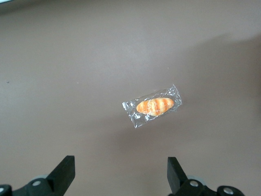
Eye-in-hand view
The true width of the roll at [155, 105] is 6.3 cm.
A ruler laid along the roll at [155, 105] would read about 13.4 cm.
